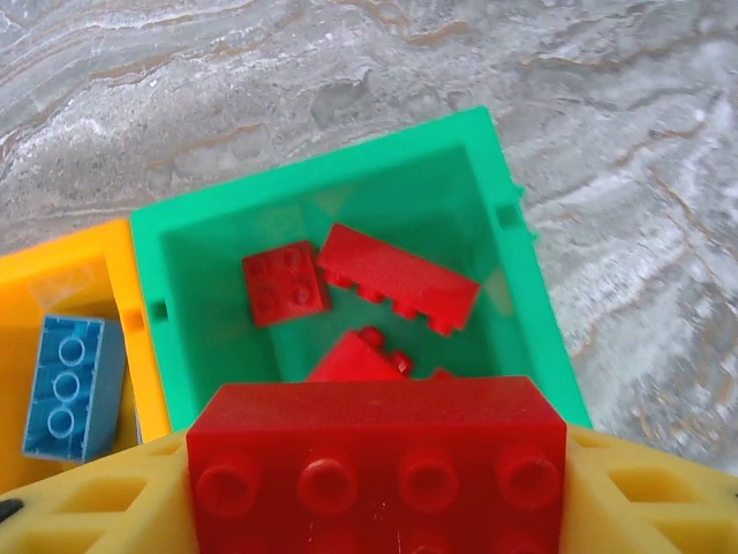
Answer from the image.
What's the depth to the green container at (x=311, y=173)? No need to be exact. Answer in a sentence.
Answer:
I'd estimate 6 inches.
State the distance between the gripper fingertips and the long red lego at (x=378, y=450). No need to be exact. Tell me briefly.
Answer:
Approximately 1 inch.
